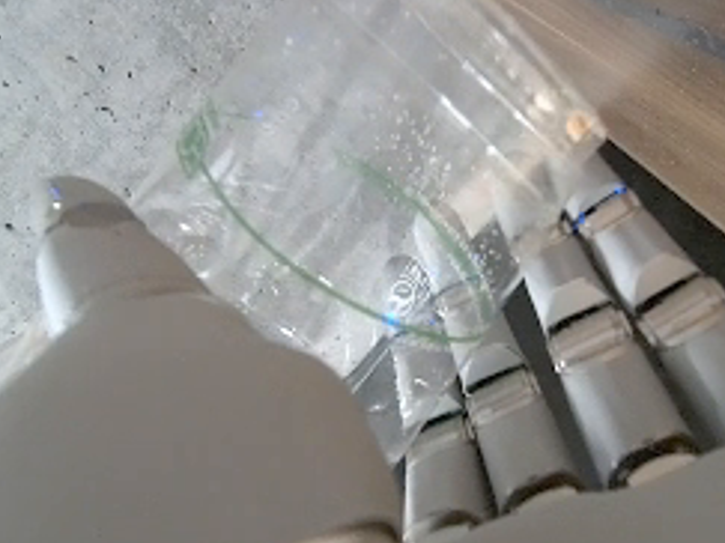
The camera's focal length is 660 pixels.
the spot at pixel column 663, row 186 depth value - 69cm
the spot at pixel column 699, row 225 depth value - 64cm
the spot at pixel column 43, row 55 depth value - 76cm
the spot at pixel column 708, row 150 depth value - 45cm
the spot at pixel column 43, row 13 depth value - 74cm
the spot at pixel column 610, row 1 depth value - 43cm
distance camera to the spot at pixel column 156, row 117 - 81cm
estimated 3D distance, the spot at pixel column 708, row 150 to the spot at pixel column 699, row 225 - 22cm
